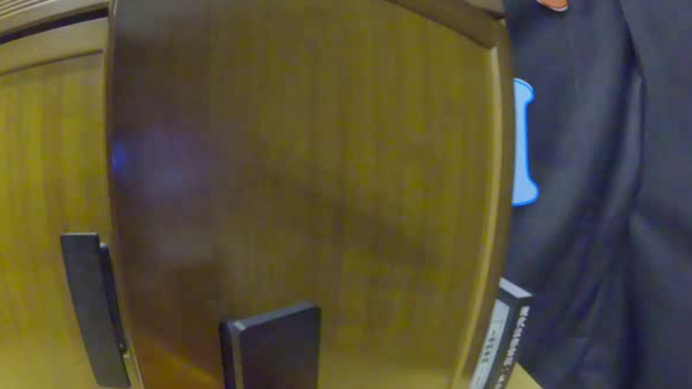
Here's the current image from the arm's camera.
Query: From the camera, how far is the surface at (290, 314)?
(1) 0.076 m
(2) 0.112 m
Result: (2)
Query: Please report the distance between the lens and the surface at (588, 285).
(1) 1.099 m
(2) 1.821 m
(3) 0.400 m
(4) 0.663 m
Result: (4)
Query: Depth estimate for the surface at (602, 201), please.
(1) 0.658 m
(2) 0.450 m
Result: (1)
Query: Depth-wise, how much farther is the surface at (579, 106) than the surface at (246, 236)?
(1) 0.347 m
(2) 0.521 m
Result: (2)
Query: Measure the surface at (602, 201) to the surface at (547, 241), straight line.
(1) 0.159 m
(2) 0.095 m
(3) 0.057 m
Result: (1)
